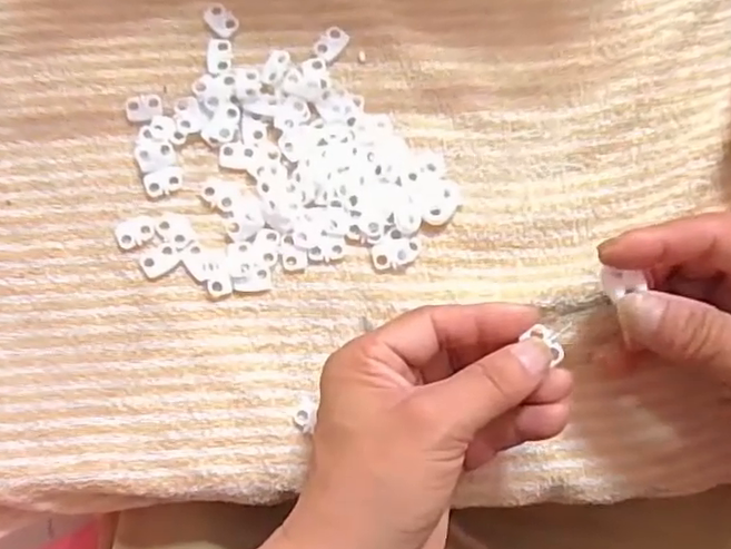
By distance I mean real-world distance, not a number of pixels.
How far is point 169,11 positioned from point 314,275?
0.16 meters

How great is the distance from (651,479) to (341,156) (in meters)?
0.21

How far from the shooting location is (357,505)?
23.3cm

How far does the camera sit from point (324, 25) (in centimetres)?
34.9

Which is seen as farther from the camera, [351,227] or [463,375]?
[351,227]

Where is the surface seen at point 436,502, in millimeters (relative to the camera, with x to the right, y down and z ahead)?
(25, 82, 237)

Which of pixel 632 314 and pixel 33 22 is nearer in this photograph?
pixel 632 314

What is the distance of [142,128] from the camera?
1.086ft

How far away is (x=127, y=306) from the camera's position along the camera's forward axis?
0.32 m

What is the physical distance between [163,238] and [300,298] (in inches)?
2.91

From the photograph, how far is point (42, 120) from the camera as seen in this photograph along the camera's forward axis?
0.33 meters

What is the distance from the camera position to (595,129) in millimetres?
350

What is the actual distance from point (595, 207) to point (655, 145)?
0.05m

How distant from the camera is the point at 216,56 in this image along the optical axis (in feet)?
1.12

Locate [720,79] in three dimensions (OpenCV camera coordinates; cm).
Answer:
(17.6, -9.6, 36.2)

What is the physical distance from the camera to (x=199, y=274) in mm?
320

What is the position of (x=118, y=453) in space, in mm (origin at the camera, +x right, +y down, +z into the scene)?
(-118, 85, 302)

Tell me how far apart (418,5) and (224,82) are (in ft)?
0.35

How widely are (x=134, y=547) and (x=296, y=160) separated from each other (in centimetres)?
21.7

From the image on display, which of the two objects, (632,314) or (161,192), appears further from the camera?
(161,192)

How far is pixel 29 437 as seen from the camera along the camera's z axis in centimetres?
30.1
